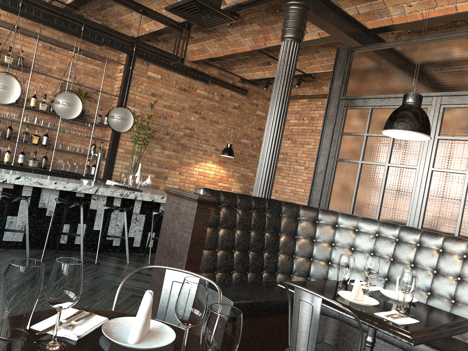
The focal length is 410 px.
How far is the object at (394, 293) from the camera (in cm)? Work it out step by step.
Endpoints: (397, 276), (416, 301)
Real size ≈ 20.6 cm
Size in pixels = √((416 - 397)² + (301 - 276)²) = 31 px
Depth = focal length · real size / size in pixels = 410 · 20.6 / 31 = 272.5 cm
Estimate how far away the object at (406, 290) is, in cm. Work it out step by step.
Endpoints: (409, 269), (401, 315)
Real size ≈ 26.5 cm
Size in pixels = √((409 - 401)² + (315 - 269)²) = 47 px
Depth = focal length · real size / size in pixels = 410 · 26.5 / 47 = 231.2 cm
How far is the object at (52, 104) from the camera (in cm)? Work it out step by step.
Endpoints: (52, 98), (52, 112)
Real size ≈ 23.9 cm
Size in pixels = 112 - 98 = 14 px
Depth = focal length · real size / size in pixels = 410 · 23.9 / 14 = 699.9 cm
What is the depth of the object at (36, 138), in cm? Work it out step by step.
Endpoints: (36, 130), (35, 145)
Real size ≈ 24.5 cm
Size in pixels = √((36 - 35)² + (145 - 130)²) = 15 px
Depth = focal length · real size / size in pixels = 410 · 24.5 / 15 = 669.7 cm
